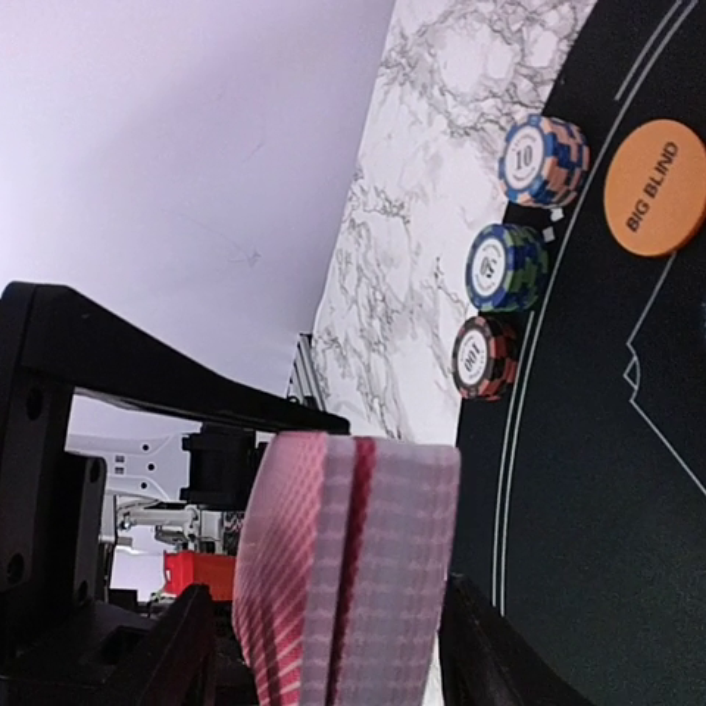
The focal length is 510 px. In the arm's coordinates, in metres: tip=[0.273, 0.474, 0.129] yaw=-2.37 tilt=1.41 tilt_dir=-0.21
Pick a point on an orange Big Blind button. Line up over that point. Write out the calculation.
Orange Big Blind button: at (661, 177)
Spot straight below the gripper: (675, 563)
Offset right in the picture ≈ 0.047 m, ignoring height (the point only appears left of the landing spot because of the viewpoint)
Offset up in the picture ≈ 0.116 m
Picture right, in the arm's axes = (cos(yaw), sin(yaw)) = (cos(-2.37), sin(-2.37)) = (-0.717, -0.697)
Picture up, in the arm's axes = (-sin(yaw), cos(yaw)) = (0.697, -0.717)
Move = offset right · picture right + offset up · picture up = 0.047 · (-0.717, -0.697) + 0.116 · (0.697, -0.717) = (0.047, -0.116) m
Target = tip + move = (0.273, 0.474) + (0.047, -0.116) = (0.320, 0.358) m
Length of the move = √(0.047² + (-0.116)²) = 0.125 m
Lined up already (within 0.02 m)? 0.125 ≥ 0.02, so no
